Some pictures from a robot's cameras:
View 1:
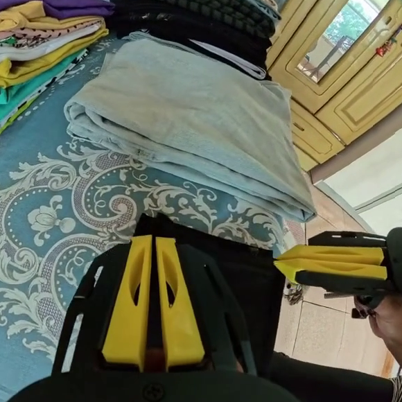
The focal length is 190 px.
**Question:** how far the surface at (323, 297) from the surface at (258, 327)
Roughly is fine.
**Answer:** 58 inches

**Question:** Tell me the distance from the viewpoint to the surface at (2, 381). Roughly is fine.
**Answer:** 3 inches

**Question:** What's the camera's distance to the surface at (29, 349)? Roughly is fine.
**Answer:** 5 inches

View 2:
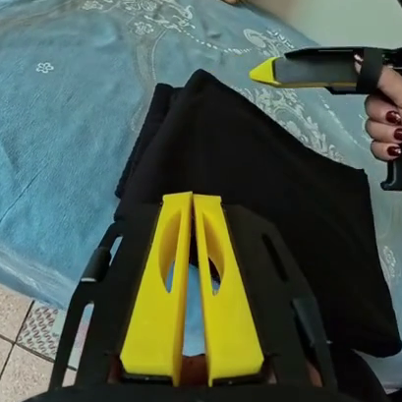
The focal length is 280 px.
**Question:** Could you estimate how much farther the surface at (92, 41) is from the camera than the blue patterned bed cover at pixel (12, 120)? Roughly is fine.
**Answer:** 6 inches

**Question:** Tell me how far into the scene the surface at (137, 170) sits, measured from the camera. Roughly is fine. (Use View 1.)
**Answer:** 12 inches

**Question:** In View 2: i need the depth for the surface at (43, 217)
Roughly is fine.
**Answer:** 11 inches

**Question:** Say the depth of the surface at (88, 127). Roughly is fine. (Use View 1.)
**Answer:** 9 inches

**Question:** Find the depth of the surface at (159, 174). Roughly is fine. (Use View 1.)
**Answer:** 12 inches

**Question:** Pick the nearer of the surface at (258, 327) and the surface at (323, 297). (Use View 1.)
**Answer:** the surface at (258, 327)

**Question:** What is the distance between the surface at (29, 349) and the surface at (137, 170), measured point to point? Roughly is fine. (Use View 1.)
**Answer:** 12 inches

